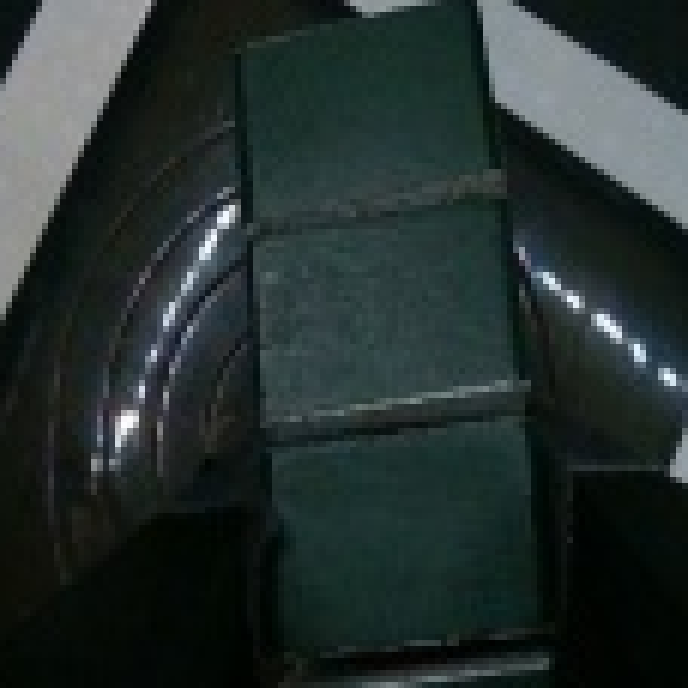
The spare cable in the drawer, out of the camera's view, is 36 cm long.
1. Please tell me the depth of the dark block at x=377, y=431 as seen from the camera. (Unit: inches) Leave out the unit.
4.6
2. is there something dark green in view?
Yes, there's a dark green blocky object in the middle.
3. Tell me the distance between the camera and the surface at x=582, y=322. (Unit: inches) Leave out the unit.
6.7
4. So how far away from us is the surface at x=123, y=51 in this picture, in inches? Leave out the unit.
7.4
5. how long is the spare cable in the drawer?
36 cm
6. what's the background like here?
It's a dark, glossy surface with curved ring lines and bright reflections, with pale strips toward the upper corners.
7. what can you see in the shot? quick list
A dark green block-shaped object with bands across it, a dark shiny surface with curved ring lines, pale strips in the upper corners, and black parts along the bottom.
